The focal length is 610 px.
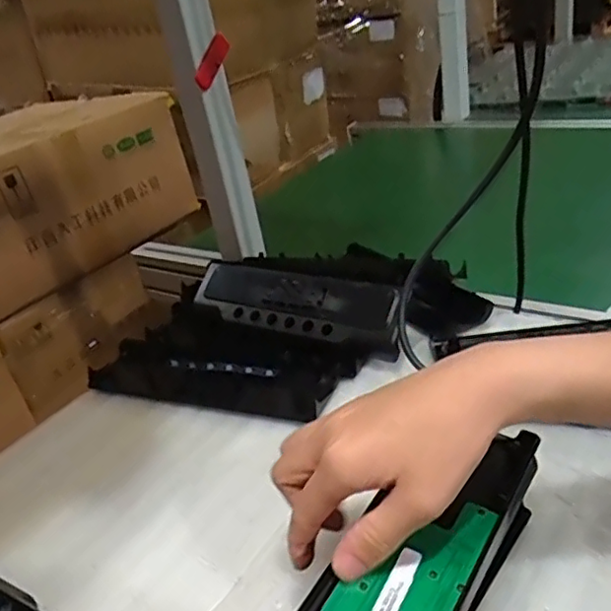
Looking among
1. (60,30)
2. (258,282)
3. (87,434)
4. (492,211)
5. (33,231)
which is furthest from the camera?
(60,30)

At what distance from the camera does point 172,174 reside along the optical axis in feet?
4.204

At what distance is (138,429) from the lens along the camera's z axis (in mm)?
542

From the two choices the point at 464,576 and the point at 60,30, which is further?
the point at 60,30

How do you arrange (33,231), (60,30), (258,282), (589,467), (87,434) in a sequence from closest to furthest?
(589,467) < (87,434) < (258,282) < (33,231) < (60,30)

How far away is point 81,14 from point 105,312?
0.722 meters

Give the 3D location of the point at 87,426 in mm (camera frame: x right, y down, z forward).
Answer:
(-200, 111, 559)

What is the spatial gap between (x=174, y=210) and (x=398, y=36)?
4.016 feet

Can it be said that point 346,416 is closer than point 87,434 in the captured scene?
Yes

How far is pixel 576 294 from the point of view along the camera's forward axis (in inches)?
49.80

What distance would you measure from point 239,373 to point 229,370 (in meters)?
0.015

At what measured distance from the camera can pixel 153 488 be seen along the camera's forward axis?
0.473 m

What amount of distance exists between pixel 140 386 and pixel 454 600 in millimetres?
393

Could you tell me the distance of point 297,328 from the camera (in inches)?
23.09

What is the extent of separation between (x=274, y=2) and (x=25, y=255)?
2.862 ft

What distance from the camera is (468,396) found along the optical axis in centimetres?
28.5

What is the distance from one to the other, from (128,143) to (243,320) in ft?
2.353

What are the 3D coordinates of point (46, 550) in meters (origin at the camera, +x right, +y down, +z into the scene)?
(-0.183, 0.173, 0.431)

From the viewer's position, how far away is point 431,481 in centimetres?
28.1

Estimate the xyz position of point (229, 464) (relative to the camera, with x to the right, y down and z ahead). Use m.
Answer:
(-0.060, 0.125, 0.477)

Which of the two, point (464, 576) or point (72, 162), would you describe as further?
point (72, 162)

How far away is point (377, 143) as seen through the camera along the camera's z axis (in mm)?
1409

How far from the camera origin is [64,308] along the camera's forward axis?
116.2cm
